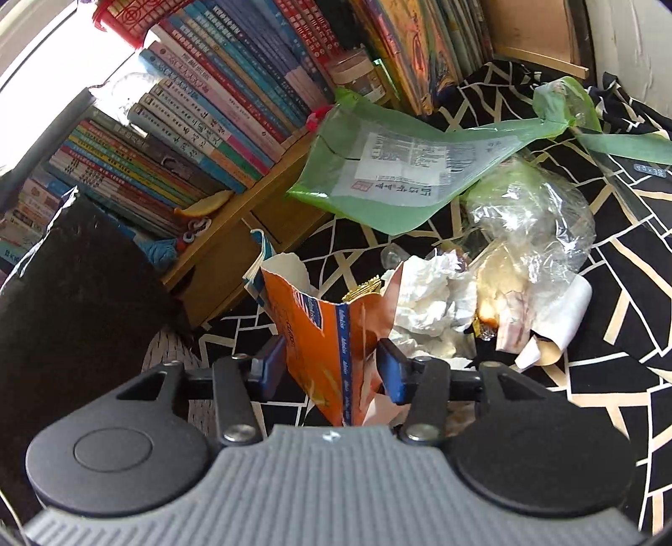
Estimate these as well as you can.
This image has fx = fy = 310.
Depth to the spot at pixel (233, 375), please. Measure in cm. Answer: ~8 centimeters
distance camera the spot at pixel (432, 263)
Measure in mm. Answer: ~222 millimeters
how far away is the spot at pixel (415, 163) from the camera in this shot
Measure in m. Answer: ~0.31 meters
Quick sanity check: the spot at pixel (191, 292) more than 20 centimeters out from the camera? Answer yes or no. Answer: Yes
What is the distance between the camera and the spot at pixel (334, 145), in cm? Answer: ~31 centimeters
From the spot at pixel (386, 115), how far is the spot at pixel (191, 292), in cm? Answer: ~31 centimeters
